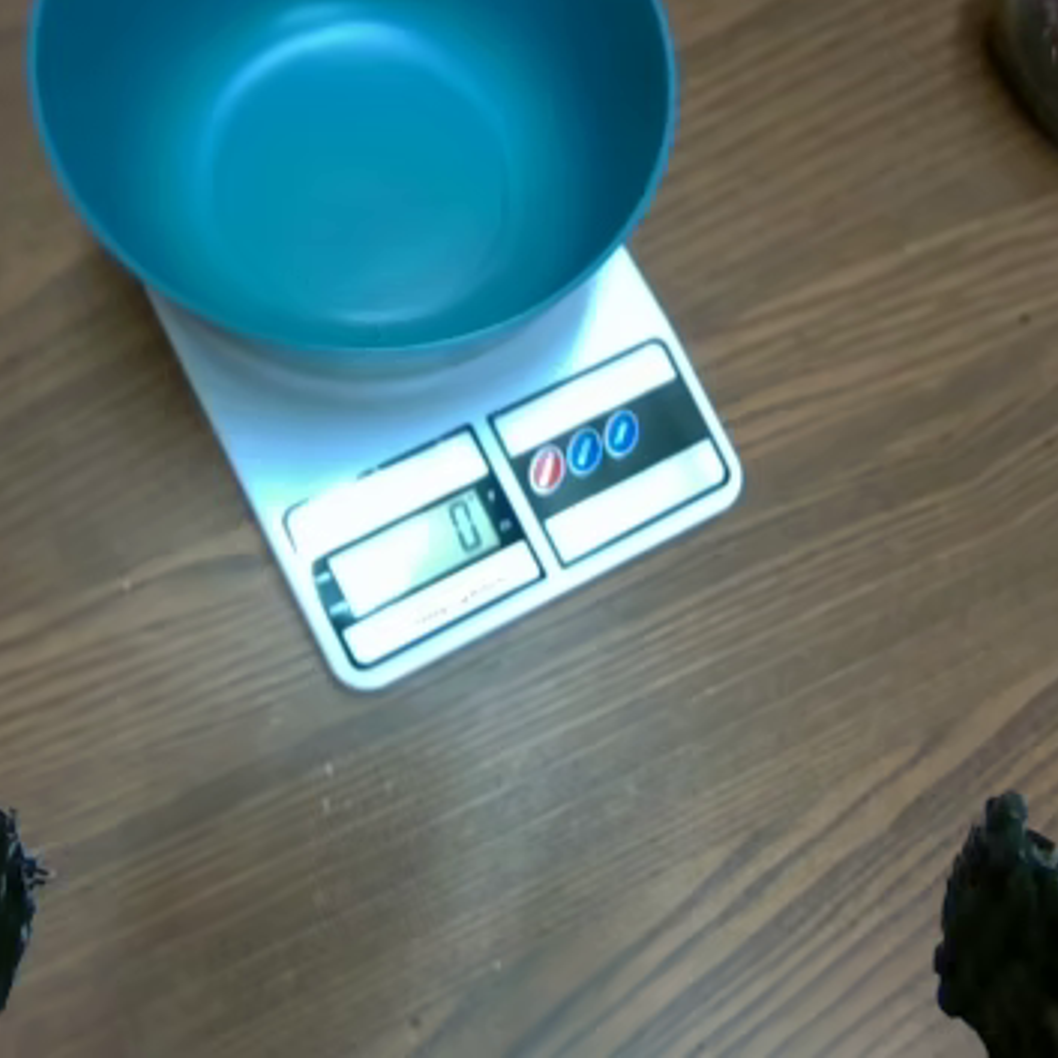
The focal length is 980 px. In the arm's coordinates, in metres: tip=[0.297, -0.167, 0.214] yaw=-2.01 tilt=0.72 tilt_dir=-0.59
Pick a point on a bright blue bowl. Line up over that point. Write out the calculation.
Bright blue bowl: pixel (358, 154)
Spot straight below the gripper: (409, 802)
Offset right in the picture ≈ -0.024 m
Offset up in the picture ≈ 0.200 m
Picture right, in the arm's axes = (cos(yaw), sin(yaw)) = (cos(-2.01), sin(-2.01)) = (-0.425, -0.905)
Picture up, in the arm's axes = (-sin(yaw), cos(yaw)) = (0.905, -0.425)
Move = offset right × picture right + offset up × picture up = -0.024 × (-0.425, -0.905) + 0.200 × (0.905, -0.425) = (0.191, -0.063) m
Goal = tip + move = (0.297, -0.167) + (0.191, -0.063) = (0.488, -0.230) m
Distance to move = √(0.191² + (-0.063)²) = 0.201 m
Lined up before moving (within 0.02 m)? 0.201 ≥ 0.02, so no
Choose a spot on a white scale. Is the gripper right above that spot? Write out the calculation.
White scale: pixel (472, 484)
Spot straight below the gripper: (409, 802)
Offset right in the picture ≈ 0.017 m
Offset up in the picture ≈ 0.098 m
Picture right, in the arm's axes = (cos(yaw), sin(yaw)) = (cos(-2.01), sin(-2.01)) = (-0.425, -0.905)
Picture up, in the arm's axes = (-sin(yaw), cos(yaw)) = (0.905, -0.425)
Move = offset right × picture right + offset up × picture up = 0.017 × (-0.425, -0.905) + 0.098 × (0.905, -0.425) = (0.081, -0.057) m
Goal = tip + move = (0.297, -0.167) + (0.081, -0.057) = (0.378, -0.224) m
Distance to move = √(0.081² + (-0.057)²) = 0.099 m
Lined up (within 0.02 m)? 0.099 ≥ 0.02, so no
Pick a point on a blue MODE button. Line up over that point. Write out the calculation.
Blue MODE button: pixel (624, 427)
Spot straight below the gripper: (409, 802)
Offset right in the picture ≈ 0.067 m
Offset up in the picture ≈ 0.121 m
Picture right, in the arm's axes = (cos(yaw), sin(yaw)) = (cos(-2.01), sin(-2.01)) = (-0.425, -0.905)
Picture up, in the arm's axes = (-sin(yaw), cos(yaw)) = (0.905, -0.425)
Move = offset right × picture right + offset up × picture up = 0.067 × (-0.425, -0.905) + 0.121 × (0.905, -0.425) = (0.081, -0.112) m
Goal = tip + move = (0.297, -0.167) + (0.081, -0.112) = (0.378, -0.279) m
Distance to move = √(0.081² + (-0.112)²) = 0.138 m
Lined up before moving (within 0.02 m)? 0.138 ≥ 0.02, so no
